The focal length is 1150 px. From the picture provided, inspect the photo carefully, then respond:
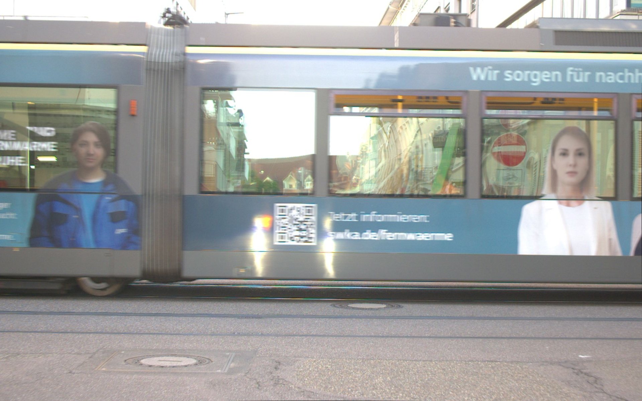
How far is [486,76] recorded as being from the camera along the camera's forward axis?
13.5 meters

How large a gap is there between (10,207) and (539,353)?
6502 millimetres

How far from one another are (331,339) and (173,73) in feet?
13.4

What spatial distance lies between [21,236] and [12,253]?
0.71 ft

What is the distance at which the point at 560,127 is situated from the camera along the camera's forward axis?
13.4 metres

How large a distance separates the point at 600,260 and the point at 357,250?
285 cm

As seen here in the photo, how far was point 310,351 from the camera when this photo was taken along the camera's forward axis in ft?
33.4

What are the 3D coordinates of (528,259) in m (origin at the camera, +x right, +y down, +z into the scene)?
(2.47, 0.74, 13.47)

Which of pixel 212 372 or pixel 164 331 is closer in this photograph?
pixel 212 372

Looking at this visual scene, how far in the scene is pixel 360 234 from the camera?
44.1ft

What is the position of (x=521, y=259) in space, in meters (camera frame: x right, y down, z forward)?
(2.38, 0.74, 13.47)

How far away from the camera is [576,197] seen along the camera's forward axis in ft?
44.2

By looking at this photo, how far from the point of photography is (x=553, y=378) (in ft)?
30.1

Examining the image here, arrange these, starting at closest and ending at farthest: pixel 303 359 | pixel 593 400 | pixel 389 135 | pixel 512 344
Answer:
pixel 593 400 < pixel 303 359 < pixel 512 344 < pixel 389 135

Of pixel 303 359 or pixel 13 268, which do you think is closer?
pixel 303 359

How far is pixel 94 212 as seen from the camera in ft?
44.1

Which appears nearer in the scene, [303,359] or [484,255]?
[303,359]

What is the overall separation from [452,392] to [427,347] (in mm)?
2231

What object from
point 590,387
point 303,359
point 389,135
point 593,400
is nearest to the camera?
point 593,400

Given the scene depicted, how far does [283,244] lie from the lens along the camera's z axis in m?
13.4

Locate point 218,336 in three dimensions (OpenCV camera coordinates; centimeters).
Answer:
(-98, 136, 1118)

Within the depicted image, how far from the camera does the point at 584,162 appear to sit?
13462 mm

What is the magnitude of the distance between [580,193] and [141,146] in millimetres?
5189
